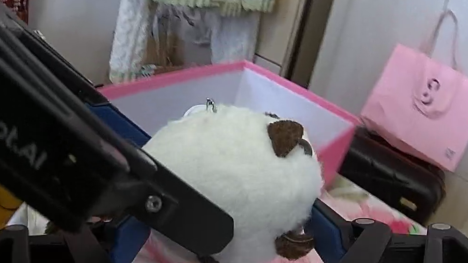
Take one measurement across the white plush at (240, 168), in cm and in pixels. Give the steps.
Real size: about 5.4 cm
Edge pixels: (203, 111), (282, 233)
Size in pixels = sqrt((282 - 203)^2 + (233 - 111)^2) = 145 px
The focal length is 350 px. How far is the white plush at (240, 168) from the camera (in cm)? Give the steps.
Depth = focal length * real size / size in pixels = 350 * 5.4 / 145 = 13.0 cm
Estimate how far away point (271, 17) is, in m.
1.29
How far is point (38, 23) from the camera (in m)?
1.32
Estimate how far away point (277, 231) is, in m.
0.12
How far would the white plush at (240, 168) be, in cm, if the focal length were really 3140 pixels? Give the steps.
Depth = focal length * real size / size in pixels = 3140 * 5.4 / 145 = 116.9 cm
